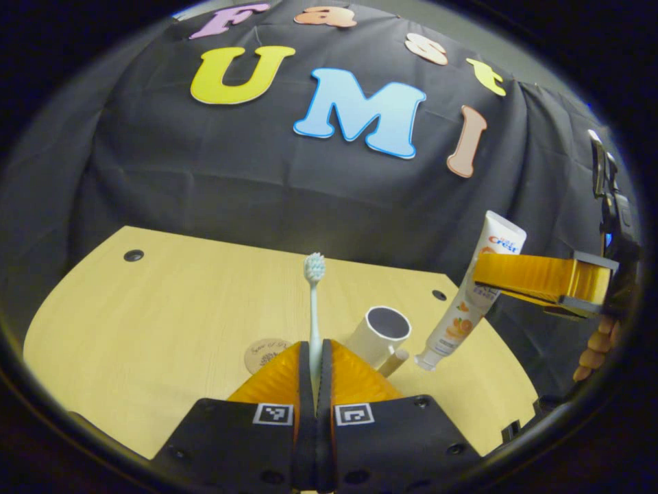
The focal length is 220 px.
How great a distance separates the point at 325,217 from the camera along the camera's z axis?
681 millimetres

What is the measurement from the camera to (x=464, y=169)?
64.2 cm

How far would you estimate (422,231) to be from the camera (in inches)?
29.22

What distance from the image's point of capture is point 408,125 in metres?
0.573

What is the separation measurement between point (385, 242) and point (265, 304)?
483mm

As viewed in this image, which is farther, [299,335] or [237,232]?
[237,232]

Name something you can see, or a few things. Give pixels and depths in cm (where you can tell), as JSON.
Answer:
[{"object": "white cup", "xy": [382, 331]}, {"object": "round cork coaster", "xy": [266, 352], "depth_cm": 31.1}, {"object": "white toothbrush", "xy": [314, 296]}, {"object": "white toothpaste tube", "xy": [471, 296]}, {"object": "wooden desktop", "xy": [165, 309], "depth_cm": 31.4}]

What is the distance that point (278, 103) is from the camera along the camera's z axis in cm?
50.9

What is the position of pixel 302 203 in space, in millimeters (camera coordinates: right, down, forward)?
(-79, -152, 655)

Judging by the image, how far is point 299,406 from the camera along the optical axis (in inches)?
2.56

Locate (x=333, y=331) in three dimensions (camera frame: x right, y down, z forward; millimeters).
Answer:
(11, 187, 399)

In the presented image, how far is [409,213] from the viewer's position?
0.709 metres

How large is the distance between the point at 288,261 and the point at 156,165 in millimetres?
592

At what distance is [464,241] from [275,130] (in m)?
0.804

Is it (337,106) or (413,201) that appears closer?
(337,106)

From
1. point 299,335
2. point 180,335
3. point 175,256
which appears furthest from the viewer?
point 175,256

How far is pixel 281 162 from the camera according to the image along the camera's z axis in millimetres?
594

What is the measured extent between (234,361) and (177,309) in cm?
16.5
